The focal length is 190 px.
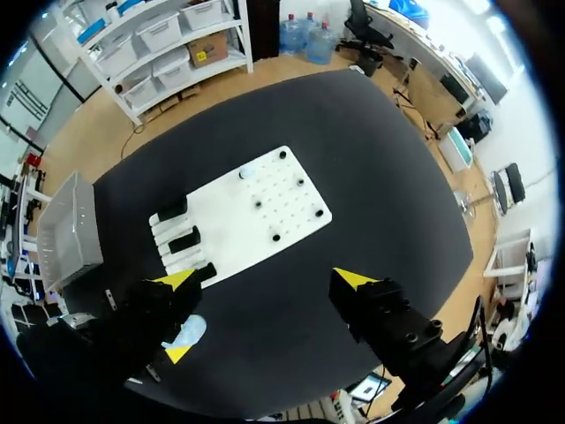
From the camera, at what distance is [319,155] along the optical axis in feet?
1.104

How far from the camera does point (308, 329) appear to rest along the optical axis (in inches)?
10.16

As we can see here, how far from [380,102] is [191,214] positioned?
0.531m

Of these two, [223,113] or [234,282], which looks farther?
[223,113]

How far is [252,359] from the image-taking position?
0.242m

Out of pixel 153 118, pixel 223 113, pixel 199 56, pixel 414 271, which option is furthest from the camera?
pixel 153 118

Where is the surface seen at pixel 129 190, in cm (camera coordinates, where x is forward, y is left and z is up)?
(32.5, 31.4, 3.5)

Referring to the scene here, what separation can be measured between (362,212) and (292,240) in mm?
138

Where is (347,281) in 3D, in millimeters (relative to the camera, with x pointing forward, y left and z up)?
(86, -39, -39)

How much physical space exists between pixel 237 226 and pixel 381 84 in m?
2.114

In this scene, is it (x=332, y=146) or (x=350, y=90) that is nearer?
(x=332, y=146)

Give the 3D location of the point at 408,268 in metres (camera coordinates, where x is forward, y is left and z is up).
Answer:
(0.278, -0.267, -0.121)

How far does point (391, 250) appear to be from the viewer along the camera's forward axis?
0.948 ft

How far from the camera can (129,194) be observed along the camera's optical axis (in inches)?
12.70

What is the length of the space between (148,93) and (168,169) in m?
1.382

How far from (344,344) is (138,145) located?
1.785m

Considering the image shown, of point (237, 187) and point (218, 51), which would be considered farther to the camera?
point (218, 51)

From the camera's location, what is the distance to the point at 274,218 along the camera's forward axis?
0.301 metres

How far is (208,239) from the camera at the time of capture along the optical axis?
0.956 ft

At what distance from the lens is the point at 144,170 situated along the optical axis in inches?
13.23

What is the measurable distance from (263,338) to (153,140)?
470mm

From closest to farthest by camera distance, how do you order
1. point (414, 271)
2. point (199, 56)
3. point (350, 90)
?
point (414, 271) → point (350, 90) → point (199, 56)

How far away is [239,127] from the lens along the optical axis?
35.4cm
